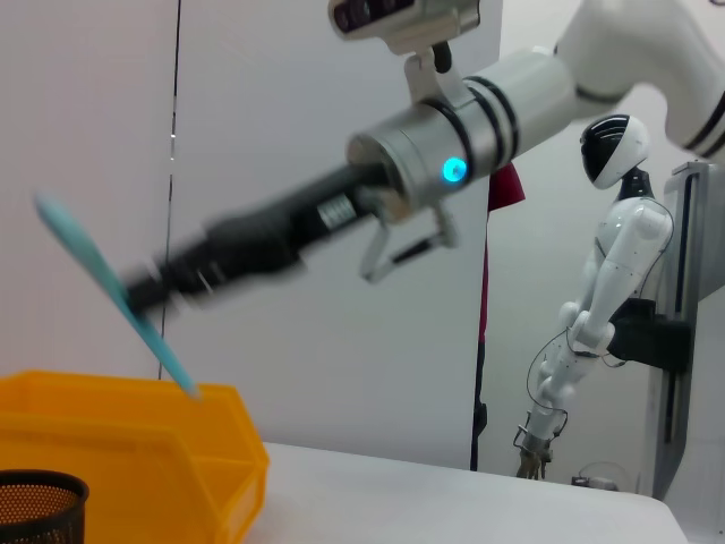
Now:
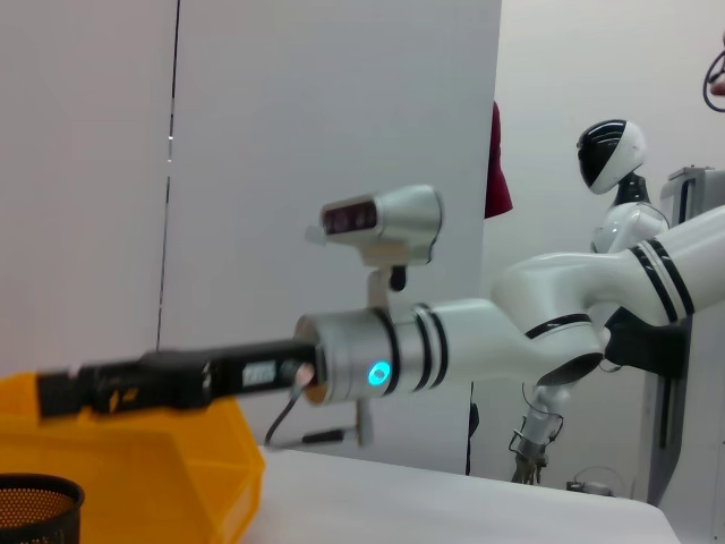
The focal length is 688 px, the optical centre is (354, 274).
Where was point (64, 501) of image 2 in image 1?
[68, 497]
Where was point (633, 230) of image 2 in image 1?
[637, 225]
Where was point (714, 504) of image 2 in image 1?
[719, 499]
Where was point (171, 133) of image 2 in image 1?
[173, 131]
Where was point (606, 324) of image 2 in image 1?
[612, 317]
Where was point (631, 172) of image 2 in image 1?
[634, 167]
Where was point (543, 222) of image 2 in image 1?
[546, 218]
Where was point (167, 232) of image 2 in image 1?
[170, 230]
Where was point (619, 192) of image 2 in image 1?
[622, 187]
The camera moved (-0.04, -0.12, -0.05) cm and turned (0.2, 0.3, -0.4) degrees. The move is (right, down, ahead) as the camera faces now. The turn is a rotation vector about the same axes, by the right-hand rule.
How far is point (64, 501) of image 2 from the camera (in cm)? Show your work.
Same point in image 1: (68, 497)
Lens distortion: small
With the camera's turn undone = (68, 497) rotated by (-0.2, -0.3, 0.4) degrees = (62, 498)
Parallax in y = 498 − 501 = -3 px, too small to triangulate
Estimated depth ≈ 39.0 cm
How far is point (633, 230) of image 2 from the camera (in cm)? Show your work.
Same point in image 1: (637, 225)
Lens distortion: small
With the camera's turn undone = (637, 225) rotated by (-0.2, -0.3, 0.4) degrees = (633, 229)
Parallax in y = 229 − 230 = -1 px, too small to triangulate
Estimated depth ≈ 186.2 cm
